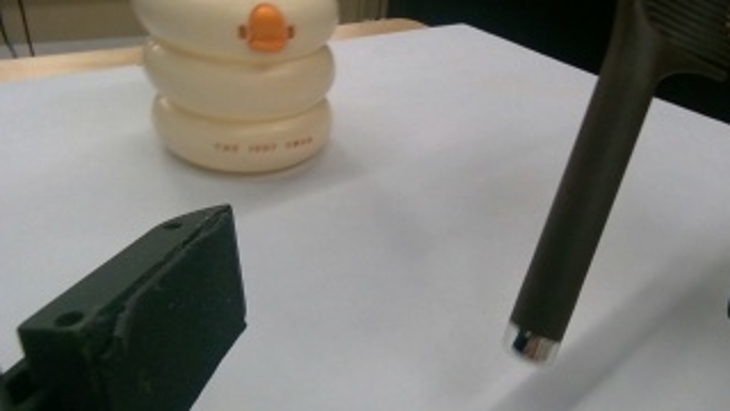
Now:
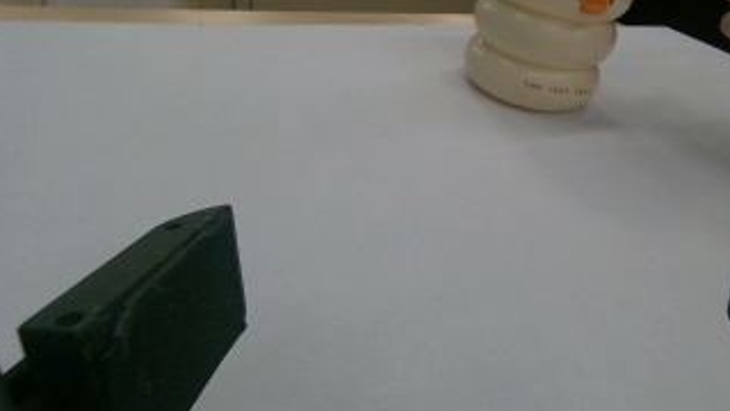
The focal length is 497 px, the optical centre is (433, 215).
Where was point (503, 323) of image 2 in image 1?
out of view
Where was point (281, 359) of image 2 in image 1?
out of view
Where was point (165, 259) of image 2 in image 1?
on the gripper
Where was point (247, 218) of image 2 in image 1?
out of view
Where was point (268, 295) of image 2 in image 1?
out of view
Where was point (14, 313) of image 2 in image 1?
out of view
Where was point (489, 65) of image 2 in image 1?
[175, 126]
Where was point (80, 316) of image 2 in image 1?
on the gripper
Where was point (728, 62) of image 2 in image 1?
[522, 58]
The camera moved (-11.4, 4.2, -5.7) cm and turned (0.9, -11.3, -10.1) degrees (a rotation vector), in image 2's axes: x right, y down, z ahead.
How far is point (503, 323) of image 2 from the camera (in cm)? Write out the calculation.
Same point in image 1: out of view, so can't triangulate
Estimated depth ≈ 18.9 cm
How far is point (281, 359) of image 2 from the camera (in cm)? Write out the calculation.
Same point in image 1: out of view, so can't triangulate
Estimated depth ≈ 15.9 cm
